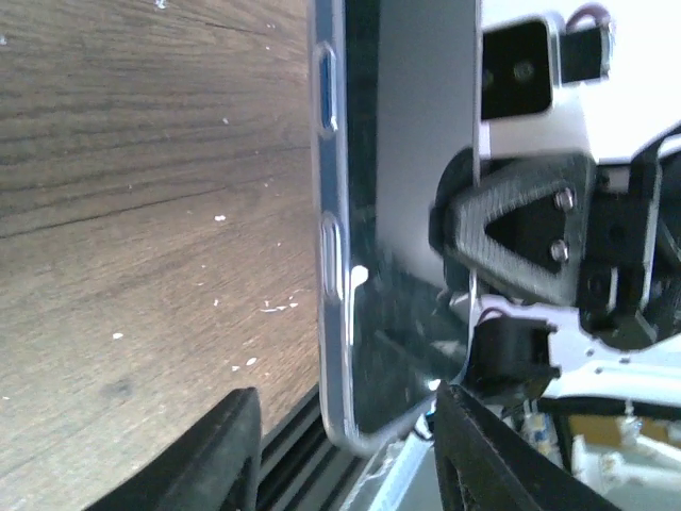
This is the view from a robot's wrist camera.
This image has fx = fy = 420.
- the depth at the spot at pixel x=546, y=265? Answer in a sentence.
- It's about 16.8 cm away.
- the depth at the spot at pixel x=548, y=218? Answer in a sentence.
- It's about 16.8 cm away.
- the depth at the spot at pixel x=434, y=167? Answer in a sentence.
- It's about 13.0 cm away.
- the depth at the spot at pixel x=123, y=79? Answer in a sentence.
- It's about 25.1 cm away.
